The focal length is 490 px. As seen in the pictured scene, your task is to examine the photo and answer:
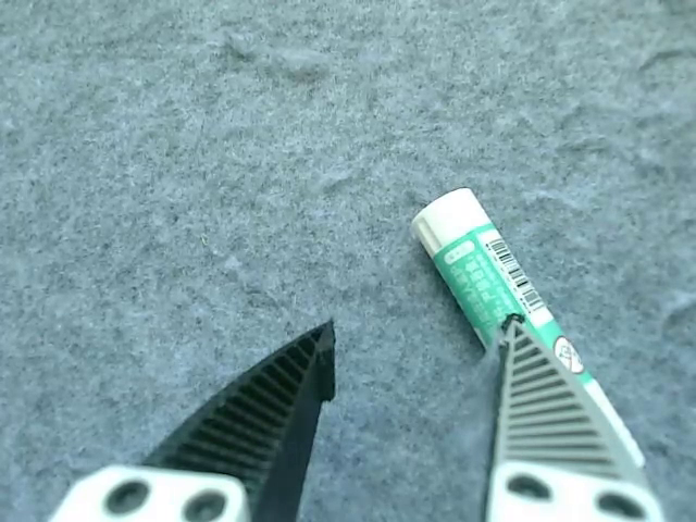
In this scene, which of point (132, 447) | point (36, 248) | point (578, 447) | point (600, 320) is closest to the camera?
point (578, 447)

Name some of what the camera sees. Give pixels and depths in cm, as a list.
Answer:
- glue stick (477, 266): 13.5 cm

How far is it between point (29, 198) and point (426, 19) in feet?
0.523

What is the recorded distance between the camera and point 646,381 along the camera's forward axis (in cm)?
13.3

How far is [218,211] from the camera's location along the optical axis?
169 mm

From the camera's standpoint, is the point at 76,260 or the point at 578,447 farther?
the point at 76,260

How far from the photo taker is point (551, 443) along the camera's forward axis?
8.7 centimetres

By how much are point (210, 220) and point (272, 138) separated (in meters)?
0.035

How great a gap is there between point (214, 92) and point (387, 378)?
4.63 inches

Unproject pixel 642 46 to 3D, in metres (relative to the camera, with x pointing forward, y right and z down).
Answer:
(0.151, 0.091, -0.066)

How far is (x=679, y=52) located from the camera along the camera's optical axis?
0.148 m

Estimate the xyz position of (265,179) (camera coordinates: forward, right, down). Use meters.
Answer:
(0.168, -0.028, -0.027)

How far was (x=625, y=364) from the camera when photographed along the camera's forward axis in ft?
0.442

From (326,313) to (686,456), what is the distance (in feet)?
0.342

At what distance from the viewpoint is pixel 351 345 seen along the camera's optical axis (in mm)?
150

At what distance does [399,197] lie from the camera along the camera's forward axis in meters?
0.157

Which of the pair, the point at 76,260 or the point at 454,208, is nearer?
the point at 454,208

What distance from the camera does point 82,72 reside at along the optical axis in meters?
0.193
